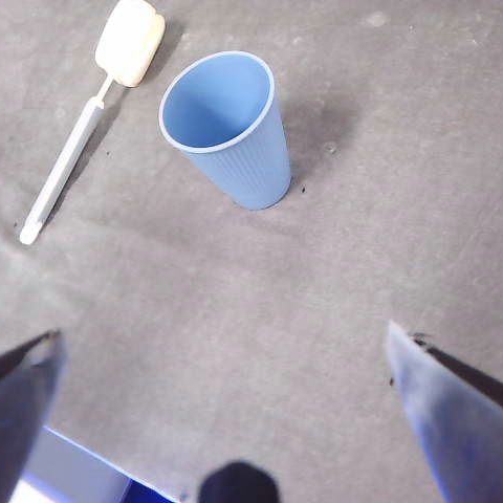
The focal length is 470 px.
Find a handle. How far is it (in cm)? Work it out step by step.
Position in the image: (91, 112)
Endpoints: (22, 243), (99, 98)
Span in the image = √((99 - 22)² + (243 - 98)²) = 164 px
Real span ≈ 16.8 cm
Depth = focal length · real span / span in the image = 470 · 16.8 / 164 = 48.1 cm
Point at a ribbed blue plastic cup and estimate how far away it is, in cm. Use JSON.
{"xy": [219, 115], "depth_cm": 37.5}
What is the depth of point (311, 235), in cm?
37.5
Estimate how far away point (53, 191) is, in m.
0.478
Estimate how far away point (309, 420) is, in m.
0.084
